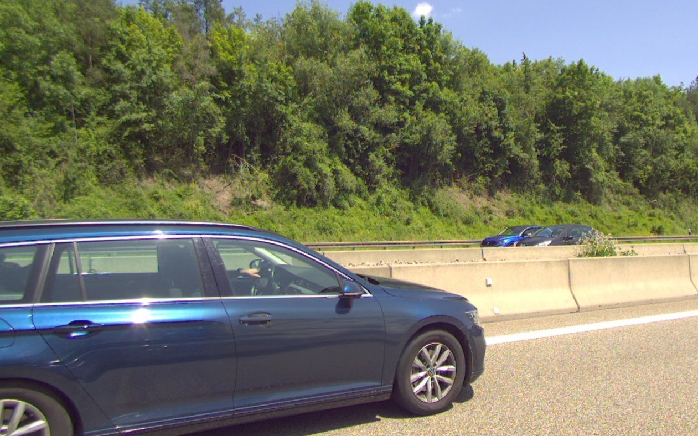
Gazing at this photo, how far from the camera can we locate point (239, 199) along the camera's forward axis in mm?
34080

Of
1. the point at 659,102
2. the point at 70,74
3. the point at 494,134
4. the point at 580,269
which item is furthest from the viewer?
the point at 659,102

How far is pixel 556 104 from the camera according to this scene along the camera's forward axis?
50.8 meters

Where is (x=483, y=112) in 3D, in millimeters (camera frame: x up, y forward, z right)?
(9276, 49225, 12278)

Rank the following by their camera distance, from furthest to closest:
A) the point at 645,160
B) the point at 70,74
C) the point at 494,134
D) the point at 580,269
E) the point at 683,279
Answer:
the point at 645,160, the point at 494,134, the point at 70,74, the point at 683,279, the point at 580,269

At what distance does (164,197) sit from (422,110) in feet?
67.0

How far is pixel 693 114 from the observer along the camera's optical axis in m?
68.4

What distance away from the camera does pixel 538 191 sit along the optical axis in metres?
50.9

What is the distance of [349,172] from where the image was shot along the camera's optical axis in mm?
38531

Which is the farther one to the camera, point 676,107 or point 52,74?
point 676,107

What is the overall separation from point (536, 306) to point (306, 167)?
29068 millimetres

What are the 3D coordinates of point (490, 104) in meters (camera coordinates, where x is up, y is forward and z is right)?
(9.52, 47.33, 12.44)

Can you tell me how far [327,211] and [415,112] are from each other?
460 inches

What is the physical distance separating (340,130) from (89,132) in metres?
16.1

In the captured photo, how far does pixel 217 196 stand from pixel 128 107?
720 cm

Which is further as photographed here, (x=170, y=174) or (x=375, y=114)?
(x=375, y=114)

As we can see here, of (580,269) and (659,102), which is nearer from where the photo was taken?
(580,269)

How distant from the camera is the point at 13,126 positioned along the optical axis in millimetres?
29407

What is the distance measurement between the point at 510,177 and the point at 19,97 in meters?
38.4

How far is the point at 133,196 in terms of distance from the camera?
102 feet

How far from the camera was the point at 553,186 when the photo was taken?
157ft

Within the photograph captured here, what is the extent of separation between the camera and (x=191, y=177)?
35.1 m

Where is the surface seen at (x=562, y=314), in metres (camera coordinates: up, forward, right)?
(-1.39, 8.09, 3.21)
